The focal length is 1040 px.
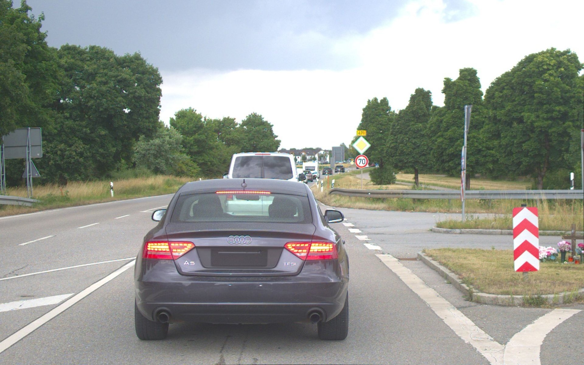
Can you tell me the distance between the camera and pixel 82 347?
29.1 ft

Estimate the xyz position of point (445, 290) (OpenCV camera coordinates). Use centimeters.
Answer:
(194, 139, 1302)

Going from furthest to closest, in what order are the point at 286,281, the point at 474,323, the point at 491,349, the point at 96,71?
the point at 96,71 → the point at 474,323 → the point at 491,349 → the point at 286,281

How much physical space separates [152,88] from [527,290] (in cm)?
6137

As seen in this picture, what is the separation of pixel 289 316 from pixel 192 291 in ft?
2.50

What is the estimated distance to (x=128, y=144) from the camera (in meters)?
71.7

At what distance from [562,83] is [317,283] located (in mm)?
57786

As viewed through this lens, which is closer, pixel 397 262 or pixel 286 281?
pixel 286 281

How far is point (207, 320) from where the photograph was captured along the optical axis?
26.4 ft

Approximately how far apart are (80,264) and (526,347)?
9.18m

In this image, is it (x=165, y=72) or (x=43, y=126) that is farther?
(x=165, y=72)

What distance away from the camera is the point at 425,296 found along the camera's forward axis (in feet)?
40.5

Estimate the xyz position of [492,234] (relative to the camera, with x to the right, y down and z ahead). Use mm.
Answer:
(4790, 1310, 24642)

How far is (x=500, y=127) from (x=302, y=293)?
6070cm

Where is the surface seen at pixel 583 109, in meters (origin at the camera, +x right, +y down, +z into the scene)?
(17.68, -4.12, 62.79)

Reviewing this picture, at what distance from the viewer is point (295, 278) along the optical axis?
26.2 feet

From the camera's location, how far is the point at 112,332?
9.76 meters

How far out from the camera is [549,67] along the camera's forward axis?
212 feet

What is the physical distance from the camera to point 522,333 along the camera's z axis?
962 centimetres

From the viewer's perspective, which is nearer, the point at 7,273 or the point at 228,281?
the point at 228,281

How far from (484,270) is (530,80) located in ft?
173

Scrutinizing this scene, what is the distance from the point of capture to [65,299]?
39.3 ft

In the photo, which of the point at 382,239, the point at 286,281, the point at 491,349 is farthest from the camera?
the point at 382,239
